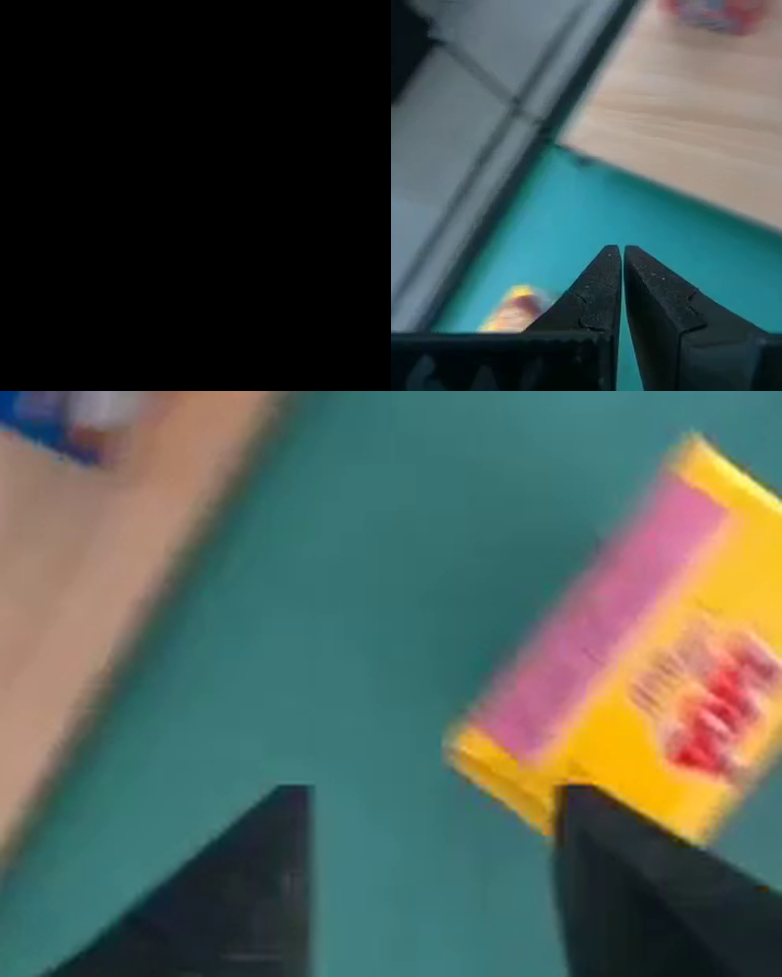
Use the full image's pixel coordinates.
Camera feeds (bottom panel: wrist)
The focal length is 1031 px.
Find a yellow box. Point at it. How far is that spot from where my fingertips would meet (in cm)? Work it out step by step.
Where the fingertips would meet: at (460, 844), depth ~ 10.9 cm
Yellow box: at (682, 688), depth ~ 17.8 cm
Ahead = object depth - fingertip depth = 17.8 - 10.9 = 6.9 cm
Right of the fingertips ~ 4.5 cm
Down from the fingertips ~ -1.5 cm
Straight-line distance = sqrt(ahead**2 + right**2 + down**2) = sqrt(6.9**2 + 4.5**2 + (-1.5)**2) = 8.4 cm
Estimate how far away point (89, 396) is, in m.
0.223
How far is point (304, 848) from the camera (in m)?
0.094
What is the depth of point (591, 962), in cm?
9.3
